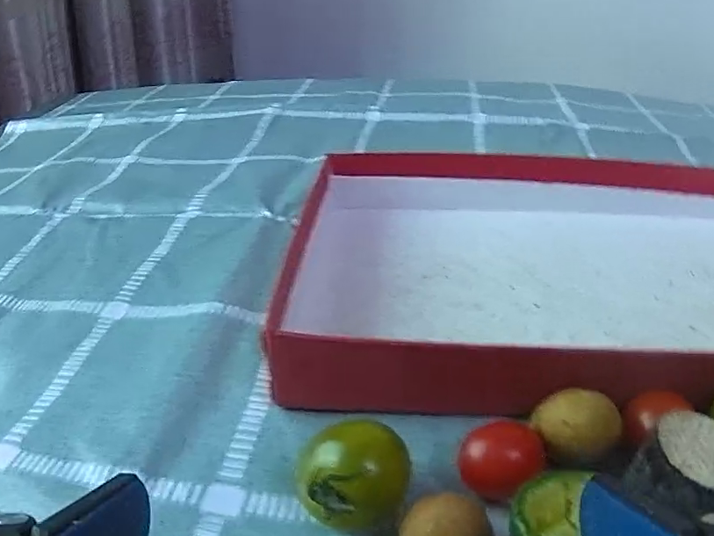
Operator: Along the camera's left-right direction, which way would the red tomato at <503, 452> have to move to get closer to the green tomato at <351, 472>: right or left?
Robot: left
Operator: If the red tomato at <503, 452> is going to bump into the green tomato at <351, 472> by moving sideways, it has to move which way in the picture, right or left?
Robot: left
